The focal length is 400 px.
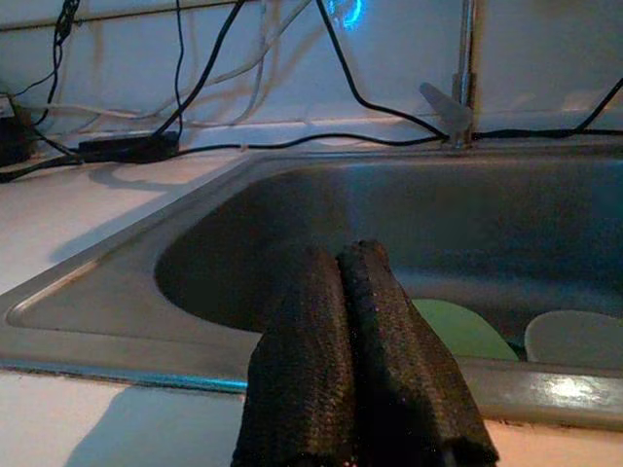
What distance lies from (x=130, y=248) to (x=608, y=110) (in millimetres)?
547

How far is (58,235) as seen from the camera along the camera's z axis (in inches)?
11.19

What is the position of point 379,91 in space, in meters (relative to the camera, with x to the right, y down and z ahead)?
(0.089, -0.181, 0.513)

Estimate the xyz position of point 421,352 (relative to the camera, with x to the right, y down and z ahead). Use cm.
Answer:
(1.8, 2.0, 6.3)

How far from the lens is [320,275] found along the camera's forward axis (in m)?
0.08

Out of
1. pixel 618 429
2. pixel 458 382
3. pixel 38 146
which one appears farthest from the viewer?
pixel 38 146

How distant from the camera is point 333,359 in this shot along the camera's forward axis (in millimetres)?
61

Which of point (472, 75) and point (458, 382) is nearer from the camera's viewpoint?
point (458, 382)

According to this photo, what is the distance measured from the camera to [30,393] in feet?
0.44

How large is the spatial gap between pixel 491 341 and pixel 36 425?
37.7cm

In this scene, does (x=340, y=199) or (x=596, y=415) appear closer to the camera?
(x=596, y=415)

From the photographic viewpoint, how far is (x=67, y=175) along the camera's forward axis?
50.1 cm

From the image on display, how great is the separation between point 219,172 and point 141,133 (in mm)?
228

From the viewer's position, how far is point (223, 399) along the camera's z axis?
0.12m

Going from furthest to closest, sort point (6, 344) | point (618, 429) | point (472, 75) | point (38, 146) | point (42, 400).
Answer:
1. point (38, 146)
2. point (472, 75)
3. point (6, 344)
4. point (42, 400)
5. point (618, 429)

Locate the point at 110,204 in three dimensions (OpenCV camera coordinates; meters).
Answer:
(-0.187, -0.023, 0.360)

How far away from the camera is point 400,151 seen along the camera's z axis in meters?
0.48

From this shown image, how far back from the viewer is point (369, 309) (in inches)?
2.79

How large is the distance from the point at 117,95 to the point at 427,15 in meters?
0.46

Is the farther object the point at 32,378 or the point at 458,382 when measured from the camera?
the point at 32,378

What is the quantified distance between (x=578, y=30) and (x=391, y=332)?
0.54 m

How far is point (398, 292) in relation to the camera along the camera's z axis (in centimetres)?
7.7

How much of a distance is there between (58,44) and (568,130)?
0.72 metres
